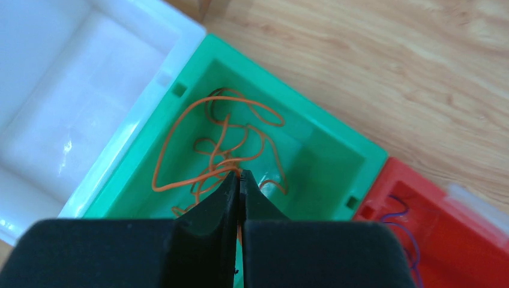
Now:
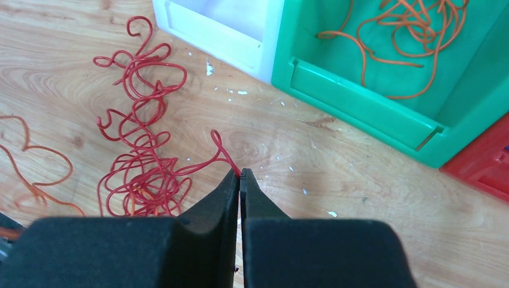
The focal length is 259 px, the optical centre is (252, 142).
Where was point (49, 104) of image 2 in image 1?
out of view
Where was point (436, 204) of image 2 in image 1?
out of view
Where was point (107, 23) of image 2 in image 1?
out of view
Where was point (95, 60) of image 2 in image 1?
out of view
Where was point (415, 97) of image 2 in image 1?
hidden
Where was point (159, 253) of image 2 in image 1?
on the gripper
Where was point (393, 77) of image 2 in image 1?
hidden
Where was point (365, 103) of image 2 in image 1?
out of view
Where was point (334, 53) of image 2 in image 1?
hidden
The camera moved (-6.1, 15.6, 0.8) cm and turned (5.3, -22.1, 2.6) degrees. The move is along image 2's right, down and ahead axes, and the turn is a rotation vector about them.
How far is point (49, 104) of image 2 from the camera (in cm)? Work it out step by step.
Same point in image 1: out of view, so can't triangulate
Depth by eye: about 30.6 cm
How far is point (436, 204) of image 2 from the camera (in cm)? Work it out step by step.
Same point in image 1: out of view, so can't triangulate
Depth by eye: about 17.6 cm
